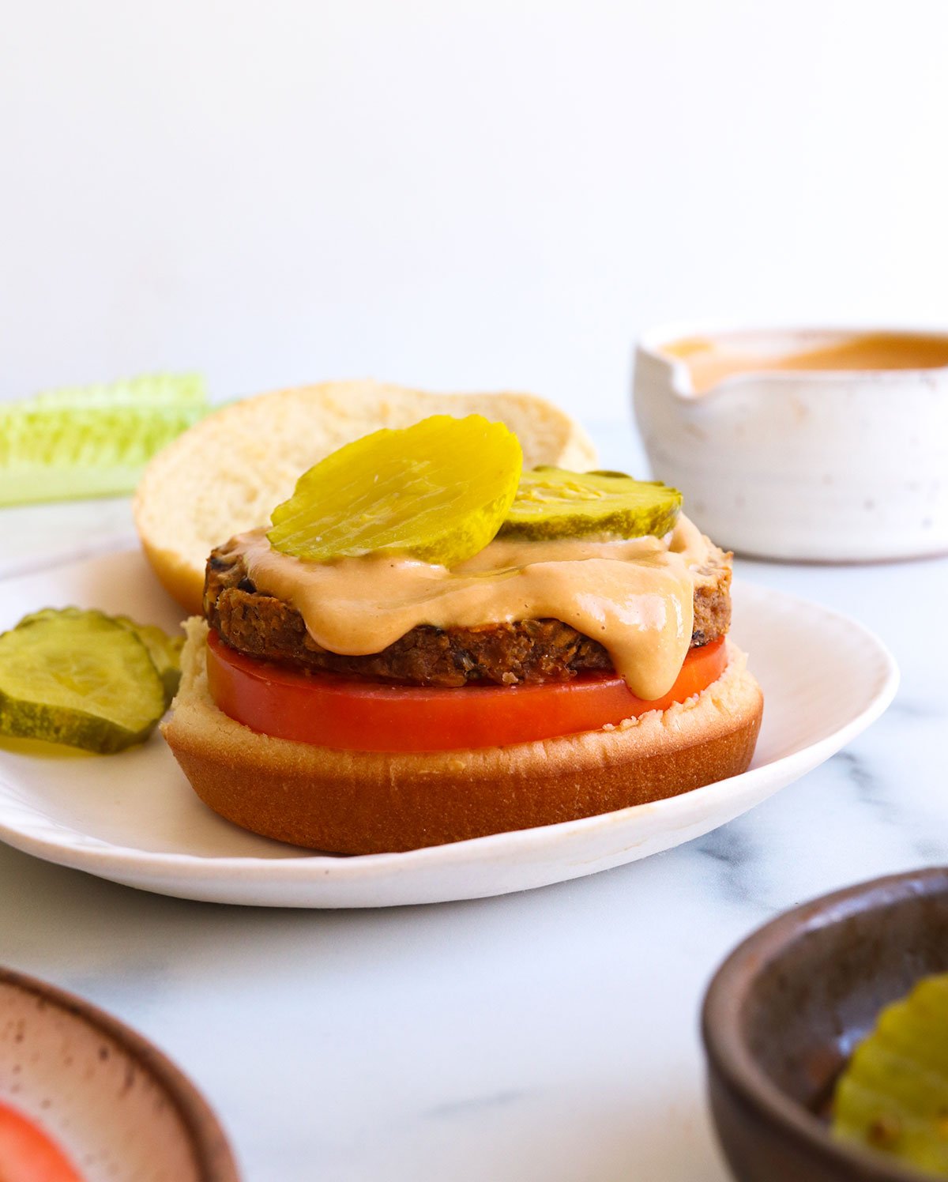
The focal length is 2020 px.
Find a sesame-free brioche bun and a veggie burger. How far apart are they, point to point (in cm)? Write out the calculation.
Sesame-free brioche bun: at (450, 778), depth ≈ 32.9 cm
Veggie burger: at (457, 652), depth ≈ 32.6 cm
Offset in the image plane ≈ 2.1 cm
Depth offset = 32.9 - 32.6 = 0.3 cm
Total distance = sqrt(offset in the image plane^2 + depth offset^2) = sqrt(2.1^2 + 0.3^2) = 2.1 cm
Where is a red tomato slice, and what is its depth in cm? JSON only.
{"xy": [430, 709], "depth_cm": 32.8}
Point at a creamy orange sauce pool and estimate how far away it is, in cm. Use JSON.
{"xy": [507, 591], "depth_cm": 32.6}
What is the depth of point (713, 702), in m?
0.350
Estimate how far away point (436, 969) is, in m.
0.310
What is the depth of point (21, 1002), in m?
0.267
